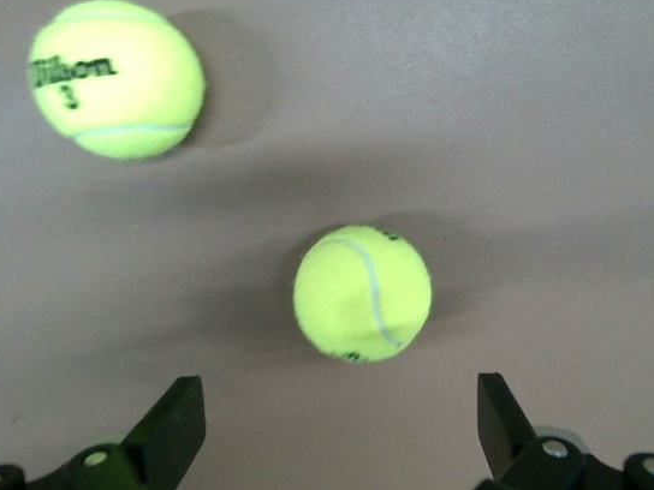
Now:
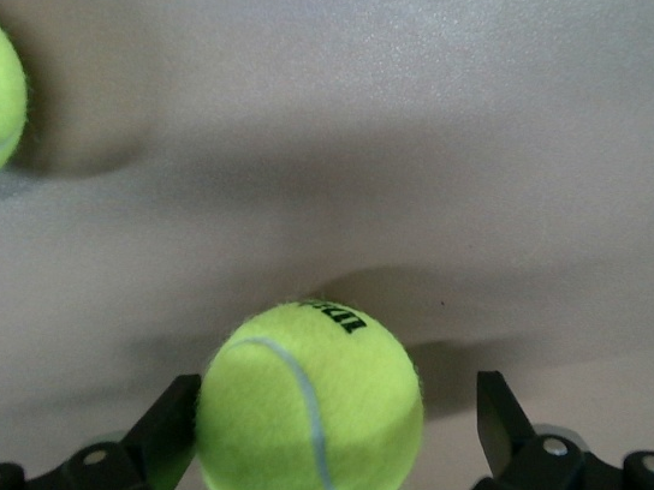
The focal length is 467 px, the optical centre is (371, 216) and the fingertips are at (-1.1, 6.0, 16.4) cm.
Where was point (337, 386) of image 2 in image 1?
[385, 265]
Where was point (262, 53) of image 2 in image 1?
[339, 72]
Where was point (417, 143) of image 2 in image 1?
[433, 132]
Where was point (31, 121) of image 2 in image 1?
[202, 110]
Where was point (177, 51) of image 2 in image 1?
[286, 69]
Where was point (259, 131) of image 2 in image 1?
[332, 121]
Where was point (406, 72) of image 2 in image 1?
[428, 88]
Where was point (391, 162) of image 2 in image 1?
[415, 144]
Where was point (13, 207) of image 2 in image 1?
[177, 163]
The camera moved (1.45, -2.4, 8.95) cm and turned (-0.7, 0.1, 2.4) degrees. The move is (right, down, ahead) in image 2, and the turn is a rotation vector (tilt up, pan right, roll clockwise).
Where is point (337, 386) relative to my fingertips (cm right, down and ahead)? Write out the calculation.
In image 1: (385, 265)
Lens distortion: small
Without the rotation = (385, 265) rotated by (0.7, -0.1, -2.4) degrees = (386, 259)
Disparity in y = 259 - 386 = -127 px
Pixels from centre = 259 - 216 = 43 px
Depth = (focal length · move down - pixels from centre · move ahead) / disparity = (467 · (-2.4) - 43 · 8.95) / (-127) = (-1120.8 - 384.85) / (-127) = -1505.65 / (-127) = 11.9 cm
Right of the camera = (x - centre x) · depth / focal length = (337 - 371) · 11.9 / 467 = -0.9 cm
Down from the camera = (y - centre y) · depth / focal length = (386 - 216) · 11.9 / 467 = 4.3 cm
From the fingertips = (right, down, depth) - fingertips = (-0.9, 4.3, 11.9) - (-1.1, 6.0, 16.4) = (0.2, -1.7, -4.5) cm
Is that point where the fingertips would close? no
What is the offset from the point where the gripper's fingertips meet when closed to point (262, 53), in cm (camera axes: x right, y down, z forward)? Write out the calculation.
In image 1: (339, 72)
Lens distortion: small
Without the rotation = (339, 72) rotated by (0.7, -0.1, -2.4) degrees = (332, 67)
Disparity in x = 332 - 262 = 70 px
Pixels from centre = 332 - 371 = -39 px
Depth = (focal length · move right - pixels from centre · move ahead) / disparity = (467 · 1.45 - (-39) · 8.95) / 70 = (677.15 - (-349.05)) / 70 = 1026.2 / 70 = 14.7 cm
Right of the camera = (x - centre x) · depth / focal length = (262 - 371) · 14.7 / 467 = -3.4 cm
Down from the camera = (y - centre y) · depth / focal length = (53 - 216) · 14.7 / 467 = -5.1 cm
From the fingertips = (right, down, depth) - fingertips = (-3.4, -5.1, 14.7) - (-1.1, 6.0, 16.4) = (-2.3, -11.1, -1.7) cm
Is that point where the fingertips would close? no
